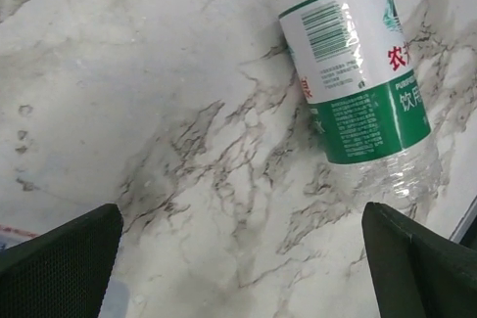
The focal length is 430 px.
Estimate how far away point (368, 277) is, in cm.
30.3
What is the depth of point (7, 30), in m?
0.20
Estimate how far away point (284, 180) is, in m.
0.27
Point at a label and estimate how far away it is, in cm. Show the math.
Pixel: (342, 26)
Edges: (302, 90), (409, 56)
Size in pixels = √((409 − 302)² + (90 − 56)²) = 112 px
Actual size ≈ 6.0 cm
Depth = focal length × actual size / size in pixels = 430 × 6.0 / 112 = 23.0 cm
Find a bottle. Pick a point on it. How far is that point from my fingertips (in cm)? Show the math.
Where the fingertips would meet: at (240, 211), depth ≈ 14.9 cm
Bottle: at (368, 82), depth ≈ 22.2 cm
Ahead = object depth − fingertip depth = 22.2 − 14.9 = 7.3 cm
Right of the fingertips ≈ 6.3 cm
Down from the fingertips ≈ -5.8 cm
Distance = √(ahead² + right² + down²) = √(7.3² + 6.3² + (-5.8)²) = 11.3 cm
